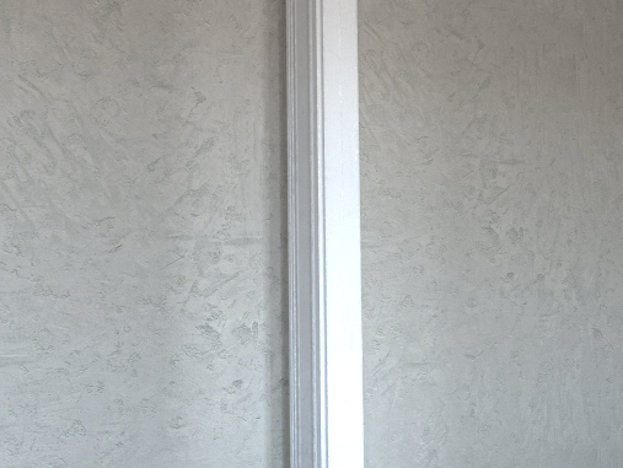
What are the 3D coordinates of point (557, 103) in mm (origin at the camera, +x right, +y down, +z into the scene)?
(1274, -675, 5583)

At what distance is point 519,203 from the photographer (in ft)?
17.6

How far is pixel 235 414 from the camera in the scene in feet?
14.2

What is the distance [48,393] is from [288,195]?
1224 millimetres

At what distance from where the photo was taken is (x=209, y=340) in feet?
14.0

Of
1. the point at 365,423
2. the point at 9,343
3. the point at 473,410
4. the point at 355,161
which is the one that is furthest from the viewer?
the point at 473,410

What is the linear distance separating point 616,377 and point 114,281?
2.97 meters

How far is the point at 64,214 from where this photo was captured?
3.92 m

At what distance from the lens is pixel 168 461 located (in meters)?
4.14

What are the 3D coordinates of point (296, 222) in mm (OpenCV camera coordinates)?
(-59, -46, 4378)

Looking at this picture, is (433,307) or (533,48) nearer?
(433,307)

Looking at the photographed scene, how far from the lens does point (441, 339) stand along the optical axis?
16.4ft

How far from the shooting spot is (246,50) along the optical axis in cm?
443

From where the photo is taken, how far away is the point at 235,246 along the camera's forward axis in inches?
172

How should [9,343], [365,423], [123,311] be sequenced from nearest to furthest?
[9,343] → [123,311] → [365,423]

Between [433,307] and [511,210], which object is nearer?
[433,307]

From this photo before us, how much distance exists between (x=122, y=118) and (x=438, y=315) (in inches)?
70.2

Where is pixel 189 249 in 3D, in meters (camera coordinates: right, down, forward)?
(-0.47, 0.06, 4.23)

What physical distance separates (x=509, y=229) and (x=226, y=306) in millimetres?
1673

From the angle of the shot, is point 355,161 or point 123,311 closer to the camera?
point 123,311

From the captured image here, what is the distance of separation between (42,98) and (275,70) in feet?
3.41

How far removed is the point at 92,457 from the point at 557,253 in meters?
2.66

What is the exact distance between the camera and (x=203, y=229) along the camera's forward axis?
14.0 feet
